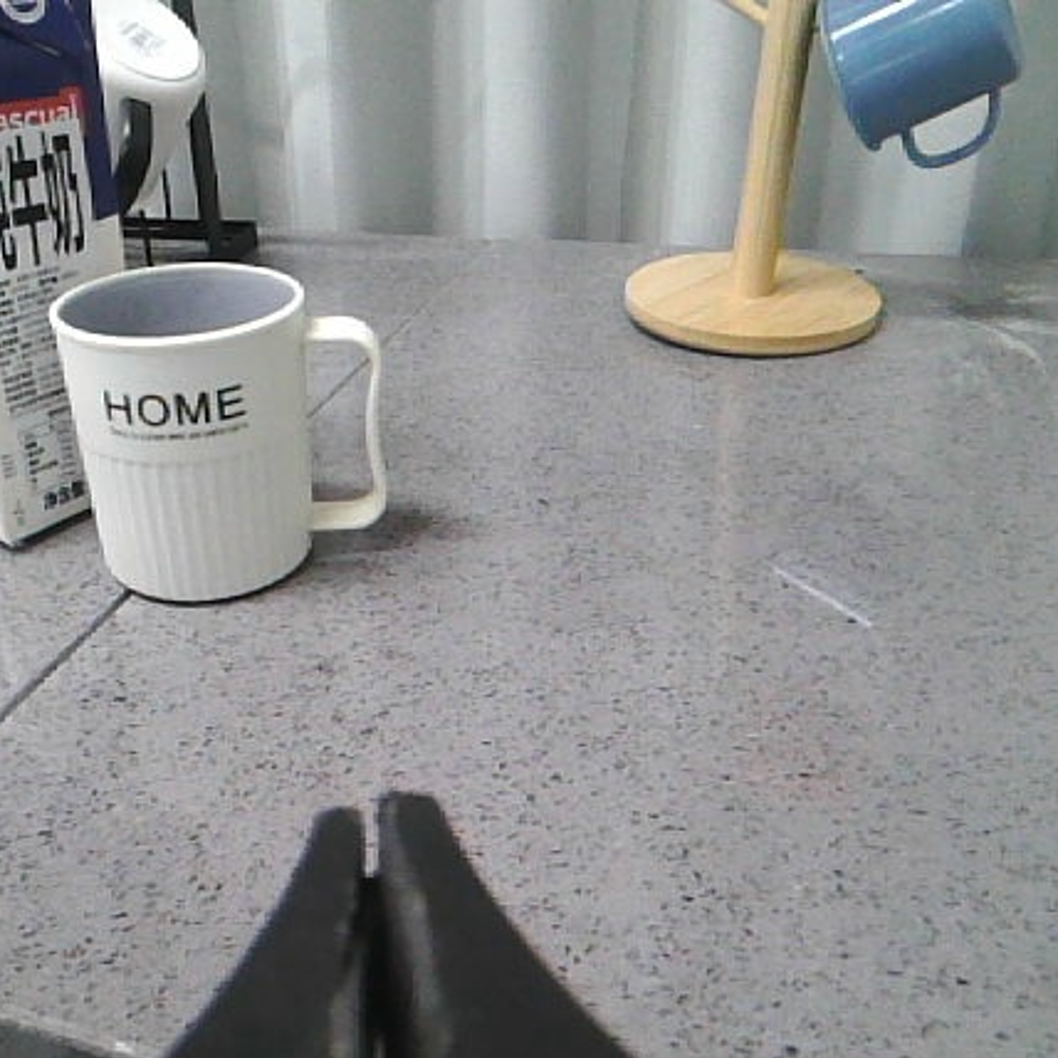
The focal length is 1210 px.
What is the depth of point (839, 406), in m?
0.534
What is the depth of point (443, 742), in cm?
34.7
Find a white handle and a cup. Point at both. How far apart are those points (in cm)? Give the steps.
White handle: at (354, 512), depth ≈ 44.0 cm
Cup: at (184, 357), depth ≈ 36.8 cm
Offset across the image ≈ 6.7 cm
Depth offset = 44.0 − 36.8 = 7.2 cm
Straight-line distance = √(offset across the image² + depth offset²) = √(6.7² + 7.2²) = 9.8 cm
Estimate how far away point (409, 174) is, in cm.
80.5
